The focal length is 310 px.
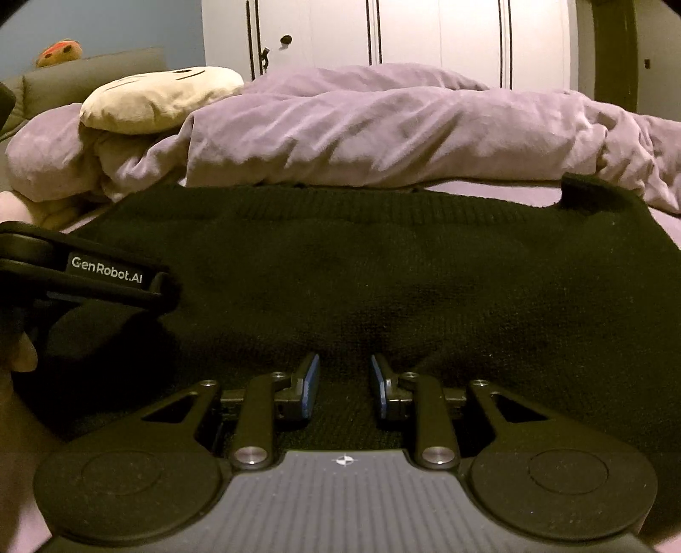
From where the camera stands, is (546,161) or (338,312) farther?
(546,161)

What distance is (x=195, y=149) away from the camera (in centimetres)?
38.0

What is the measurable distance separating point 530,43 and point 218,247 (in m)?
2.10

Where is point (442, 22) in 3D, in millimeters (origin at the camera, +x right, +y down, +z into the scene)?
(566, -1543, 1306)

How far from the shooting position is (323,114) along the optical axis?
14.92 inches

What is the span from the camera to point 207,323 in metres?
0.15

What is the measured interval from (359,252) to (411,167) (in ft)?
0.76

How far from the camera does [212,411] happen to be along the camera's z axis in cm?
7.4

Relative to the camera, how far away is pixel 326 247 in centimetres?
20.1

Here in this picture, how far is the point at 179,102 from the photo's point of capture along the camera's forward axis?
1.233ft

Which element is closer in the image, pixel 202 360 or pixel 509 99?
pixel 202 360

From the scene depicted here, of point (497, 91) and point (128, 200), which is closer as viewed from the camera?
point (128, 200)

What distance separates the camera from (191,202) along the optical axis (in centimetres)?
25.8

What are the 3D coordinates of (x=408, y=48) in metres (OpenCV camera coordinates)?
(0.375, -1.409, 1.462)

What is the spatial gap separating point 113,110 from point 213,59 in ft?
6.62

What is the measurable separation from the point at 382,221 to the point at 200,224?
0.474 ft

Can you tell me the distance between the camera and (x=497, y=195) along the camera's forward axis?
1.118ft

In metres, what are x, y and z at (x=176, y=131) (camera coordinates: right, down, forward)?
(-0.259, -0.239, 0.398)

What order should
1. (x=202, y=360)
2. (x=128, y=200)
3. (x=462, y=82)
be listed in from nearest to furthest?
(x=202, y=360) < (x=128, y=200) < (x=462, y=82)

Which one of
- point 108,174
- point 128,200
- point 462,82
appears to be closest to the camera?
point 128,200

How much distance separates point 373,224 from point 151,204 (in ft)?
0.72

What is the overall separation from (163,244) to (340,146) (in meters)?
0.25

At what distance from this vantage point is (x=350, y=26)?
1.45m
